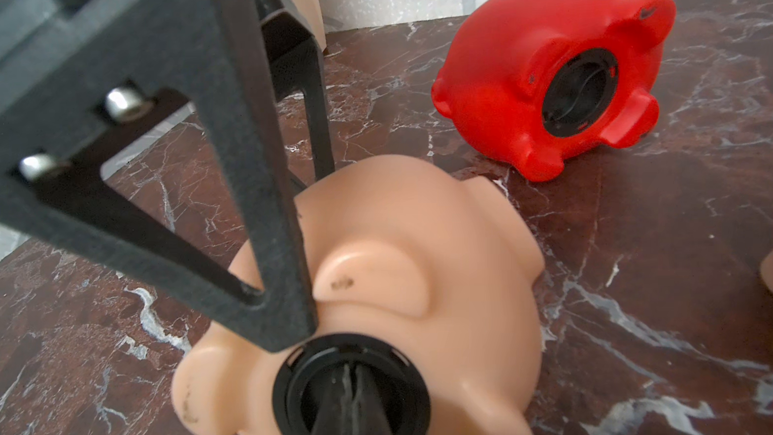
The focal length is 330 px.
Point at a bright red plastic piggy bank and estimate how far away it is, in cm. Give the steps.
Location: (547, 75)
Edges: (471, 15), (657, 118)
Apparent span = √((657 − 471)² + (118 − 15)²) = 213 px
Real span ≈ 11.2 cm
Depth = focal length × real span / apparent span = 330 × 11.2 / 213 = 17.4 cm
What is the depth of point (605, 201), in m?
0.191
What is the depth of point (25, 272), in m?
0.370
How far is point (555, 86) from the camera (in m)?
0.170
